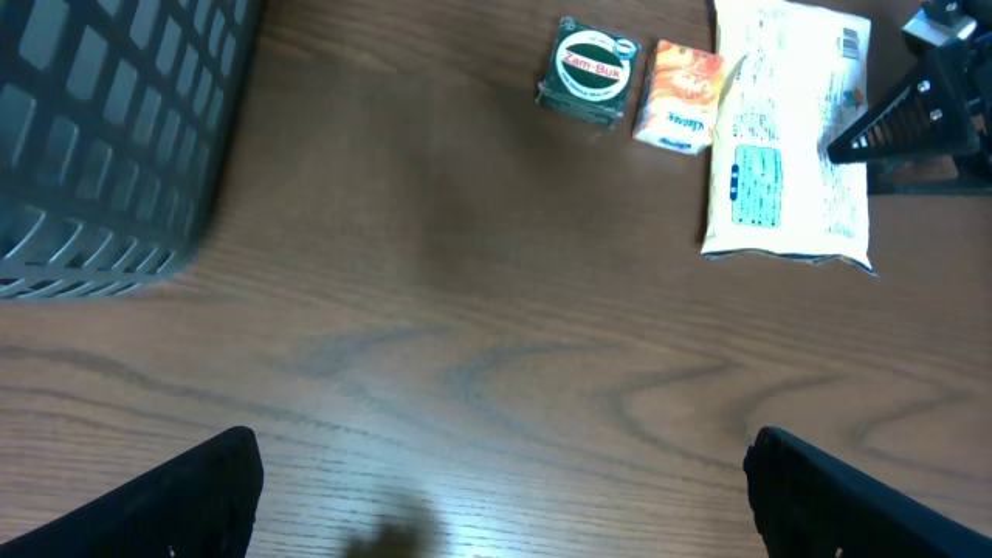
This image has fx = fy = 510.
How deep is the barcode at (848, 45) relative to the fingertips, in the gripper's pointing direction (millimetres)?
The barcode at (848, 45) lies ahead of the gripper tips, along the gripper axis, by 346mm.
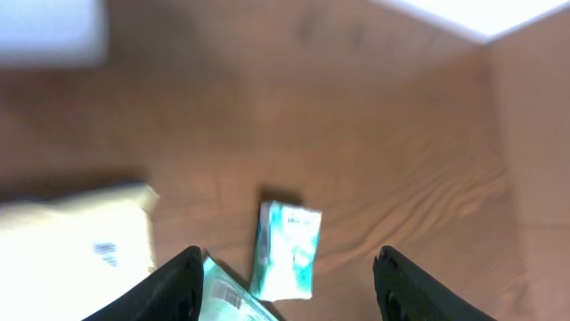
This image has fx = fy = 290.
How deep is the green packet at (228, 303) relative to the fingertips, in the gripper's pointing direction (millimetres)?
The green packet at (228, 303) lies ahead of the gripper tips, along the gripper axis, by 71mm.
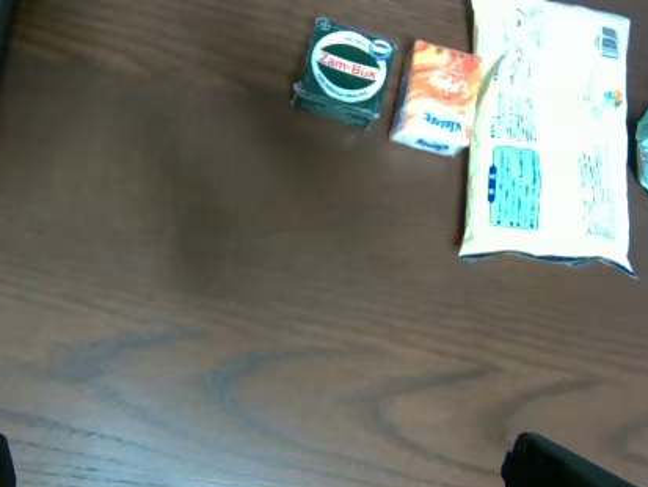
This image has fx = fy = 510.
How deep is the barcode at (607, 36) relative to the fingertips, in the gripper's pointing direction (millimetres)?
The barcode at (607, 36) lies ahead of the gripper tips, along the gripper axis, by 350mm.
